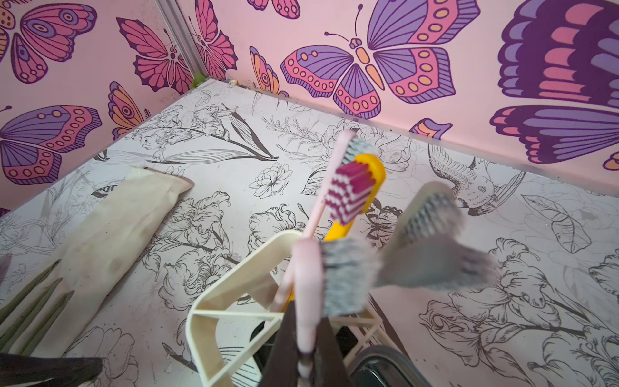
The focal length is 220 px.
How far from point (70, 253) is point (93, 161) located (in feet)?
0.686

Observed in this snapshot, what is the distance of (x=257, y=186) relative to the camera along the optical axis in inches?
12.47

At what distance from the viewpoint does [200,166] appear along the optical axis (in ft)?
1.176

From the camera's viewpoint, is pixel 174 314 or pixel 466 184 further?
pixel 466 184

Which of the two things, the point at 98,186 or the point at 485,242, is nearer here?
the point at 485,242

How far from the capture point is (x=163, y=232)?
292mm

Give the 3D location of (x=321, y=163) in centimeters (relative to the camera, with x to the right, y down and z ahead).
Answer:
(2.6, -3.6, 32.6)

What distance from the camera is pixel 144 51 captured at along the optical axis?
19.57 inches

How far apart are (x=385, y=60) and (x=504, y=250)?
0.265m

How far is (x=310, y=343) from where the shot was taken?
0.238 feet

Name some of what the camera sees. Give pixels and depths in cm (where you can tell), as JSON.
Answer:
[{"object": "blurry grey toothbrush", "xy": [429, 215]}, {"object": "cream cloth", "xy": [110, 241], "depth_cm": 27.8}, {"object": "pink toothbrush", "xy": [305, 284]}, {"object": "yellow toothbrush", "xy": [355, 191]}, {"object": "toothbrush holder", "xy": [215, 302]}]

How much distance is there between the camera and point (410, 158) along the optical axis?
306 millimetres

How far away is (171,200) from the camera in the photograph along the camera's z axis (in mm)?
309

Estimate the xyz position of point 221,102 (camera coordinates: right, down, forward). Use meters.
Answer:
(-0.178, -0.175, 0.470)

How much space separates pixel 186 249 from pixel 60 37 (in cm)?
45.8

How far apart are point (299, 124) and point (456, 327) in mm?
329

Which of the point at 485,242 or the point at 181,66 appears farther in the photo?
the point at 181,66

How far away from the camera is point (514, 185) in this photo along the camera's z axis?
259mm
